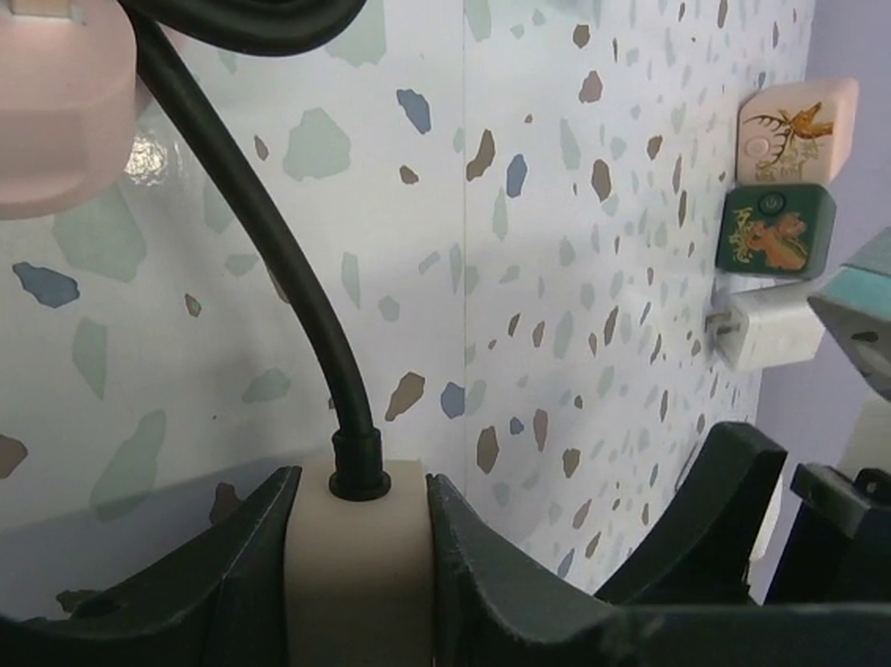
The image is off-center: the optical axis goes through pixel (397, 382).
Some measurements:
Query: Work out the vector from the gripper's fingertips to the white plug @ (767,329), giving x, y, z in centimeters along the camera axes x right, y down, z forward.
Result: (25.3, -6.0, 25.3)
